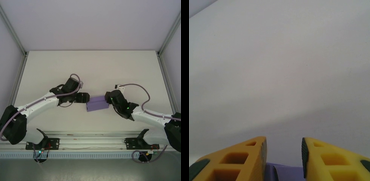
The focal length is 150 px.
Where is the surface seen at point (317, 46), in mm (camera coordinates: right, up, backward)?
(60, 70, -232)

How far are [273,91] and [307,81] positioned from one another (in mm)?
57

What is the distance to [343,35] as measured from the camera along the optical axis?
0.215 m

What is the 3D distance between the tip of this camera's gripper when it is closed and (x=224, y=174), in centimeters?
4.2

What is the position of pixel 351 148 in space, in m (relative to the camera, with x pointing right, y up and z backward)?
(0.079, -0.064, -0.159)

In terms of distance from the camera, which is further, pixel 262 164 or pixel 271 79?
pixel 271 79

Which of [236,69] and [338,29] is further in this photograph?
[236,69]

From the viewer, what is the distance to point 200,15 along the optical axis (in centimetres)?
52.6

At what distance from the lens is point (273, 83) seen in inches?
9.74

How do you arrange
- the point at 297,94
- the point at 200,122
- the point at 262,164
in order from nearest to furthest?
the point at 262,164
the point at 297,94
the point at 200,122

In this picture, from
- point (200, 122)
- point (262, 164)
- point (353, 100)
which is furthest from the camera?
point (200, 122)

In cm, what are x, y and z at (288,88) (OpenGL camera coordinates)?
(1.4, 0.4, -23.0)

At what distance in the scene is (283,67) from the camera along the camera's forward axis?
0.251 metres

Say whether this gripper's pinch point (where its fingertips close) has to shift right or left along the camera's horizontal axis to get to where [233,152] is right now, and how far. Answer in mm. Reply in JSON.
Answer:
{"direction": "left", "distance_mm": 27}

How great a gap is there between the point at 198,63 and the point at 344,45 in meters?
0.366

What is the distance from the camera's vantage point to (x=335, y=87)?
19.3 cm

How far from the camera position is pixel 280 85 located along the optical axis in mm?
238

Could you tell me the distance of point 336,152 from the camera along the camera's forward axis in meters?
0.070

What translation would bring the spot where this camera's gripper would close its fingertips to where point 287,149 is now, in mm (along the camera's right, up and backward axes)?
(7, -42, -101)

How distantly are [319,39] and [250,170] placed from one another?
0.729 feet

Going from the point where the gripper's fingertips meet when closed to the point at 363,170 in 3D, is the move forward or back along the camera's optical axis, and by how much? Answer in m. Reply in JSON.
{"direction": "back", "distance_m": 0.038}

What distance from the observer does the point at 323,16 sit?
0.817 ft

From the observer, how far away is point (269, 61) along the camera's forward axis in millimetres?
271

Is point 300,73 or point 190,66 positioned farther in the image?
point 190,66

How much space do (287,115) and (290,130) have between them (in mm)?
22

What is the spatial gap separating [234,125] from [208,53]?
0.241 m

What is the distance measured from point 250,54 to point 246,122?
0.468 ft
